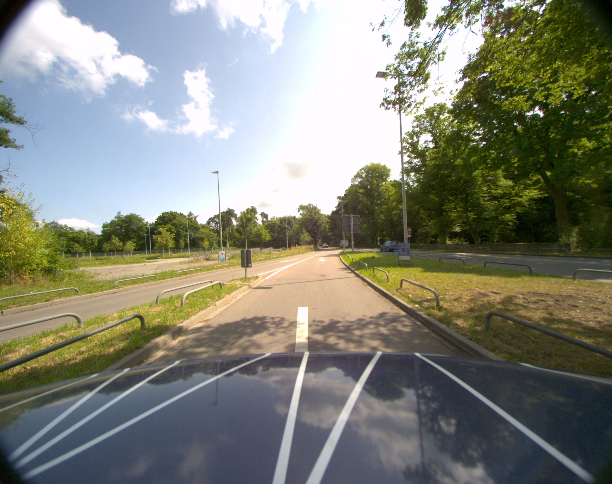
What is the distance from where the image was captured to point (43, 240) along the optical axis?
10.5 meters

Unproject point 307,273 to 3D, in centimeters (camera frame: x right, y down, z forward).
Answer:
(1, 161, 1202)

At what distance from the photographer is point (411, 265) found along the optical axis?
1168 cm

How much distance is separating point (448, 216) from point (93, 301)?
33.5 meters

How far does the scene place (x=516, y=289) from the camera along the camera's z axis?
580 centimetres

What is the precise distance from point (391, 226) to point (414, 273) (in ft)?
132

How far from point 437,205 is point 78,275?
38.7 metres

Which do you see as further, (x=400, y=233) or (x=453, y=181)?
(x=400, y=233)

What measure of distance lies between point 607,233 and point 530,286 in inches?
690

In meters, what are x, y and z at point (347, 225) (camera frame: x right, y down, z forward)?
(5.17, -2.35, 27.31)

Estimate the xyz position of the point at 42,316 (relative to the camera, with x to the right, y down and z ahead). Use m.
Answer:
(-7.70, 2.08, 6.25)

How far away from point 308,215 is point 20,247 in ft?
216

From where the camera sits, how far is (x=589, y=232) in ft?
50.2

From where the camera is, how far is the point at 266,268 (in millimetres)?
15627

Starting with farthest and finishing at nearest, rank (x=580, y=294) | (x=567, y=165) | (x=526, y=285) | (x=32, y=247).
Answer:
(x=567, y=165) → (x=32, y=247) → (x=526, y=285) → (x=580, y=294)

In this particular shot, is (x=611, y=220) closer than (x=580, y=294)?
No

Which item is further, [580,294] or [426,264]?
[426,264]

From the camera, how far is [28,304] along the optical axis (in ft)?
23.2

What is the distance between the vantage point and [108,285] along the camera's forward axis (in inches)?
393

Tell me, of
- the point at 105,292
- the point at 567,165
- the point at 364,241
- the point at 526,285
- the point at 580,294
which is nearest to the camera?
the point at 580,294

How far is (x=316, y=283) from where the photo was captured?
9.04 meters

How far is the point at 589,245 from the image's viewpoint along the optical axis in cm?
1557

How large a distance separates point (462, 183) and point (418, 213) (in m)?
17.3
